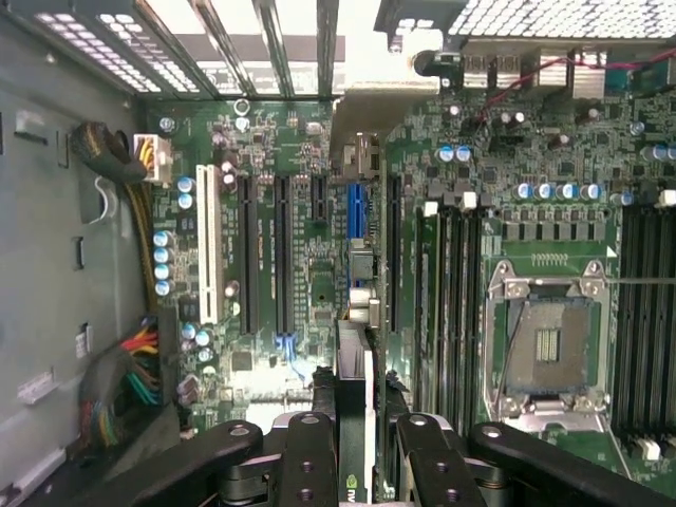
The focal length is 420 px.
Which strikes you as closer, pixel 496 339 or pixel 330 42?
pixel 330 42

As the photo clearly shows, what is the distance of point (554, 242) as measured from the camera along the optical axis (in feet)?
0.795

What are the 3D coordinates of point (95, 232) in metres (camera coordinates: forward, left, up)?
(0.190, 0.111, 0.012)

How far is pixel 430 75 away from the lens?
22.2 centimetres

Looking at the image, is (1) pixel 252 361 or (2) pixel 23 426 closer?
(2) pixel 23 426

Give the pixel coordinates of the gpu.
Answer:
(357, 317)

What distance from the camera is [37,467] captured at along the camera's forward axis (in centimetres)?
14.9

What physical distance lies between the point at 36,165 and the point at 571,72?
0.243 m

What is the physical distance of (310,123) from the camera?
232 millimetres

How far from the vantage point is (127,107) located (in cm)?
21.6

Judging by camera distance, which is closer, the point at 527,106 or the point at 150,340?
the point at 150,340

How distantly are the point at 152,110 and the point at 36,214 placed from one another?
10.2 centimetres

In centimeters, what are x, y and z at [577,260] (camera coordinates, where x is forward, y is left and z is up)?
(24.4, -14.2, -0.1)

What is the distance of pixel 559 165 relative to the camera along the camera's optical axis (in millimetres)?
239

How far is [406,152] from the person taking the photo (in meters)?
0.236

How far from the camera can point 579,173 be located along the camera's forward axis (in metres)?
0.240

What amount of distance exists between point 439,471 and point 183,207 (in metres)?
0.192

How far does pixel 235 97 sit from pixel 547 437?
27.4 cm
